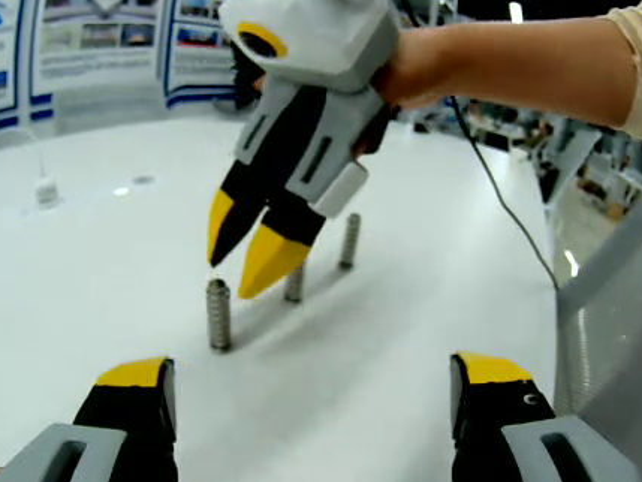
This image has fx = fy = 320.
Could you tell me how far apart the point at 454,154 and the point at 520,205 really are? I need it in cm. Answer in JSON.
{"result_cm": 46.9}
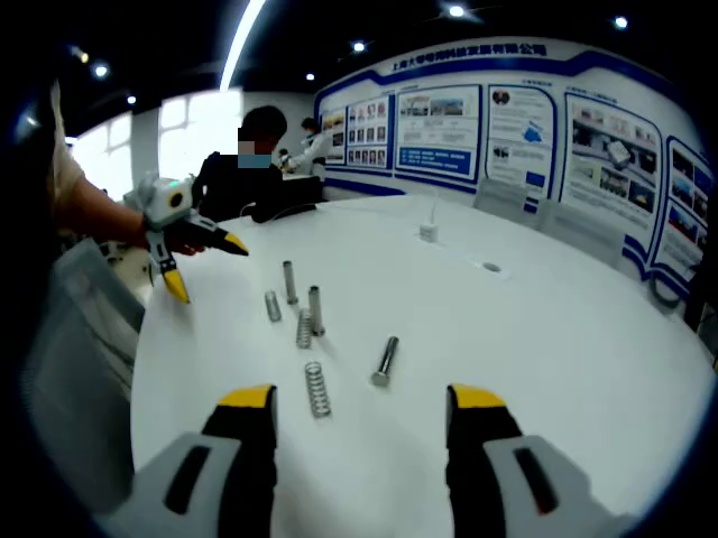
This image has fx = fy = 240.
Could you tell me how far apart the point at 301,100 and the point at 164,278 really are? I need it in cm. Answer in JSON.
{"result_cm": 525.0}
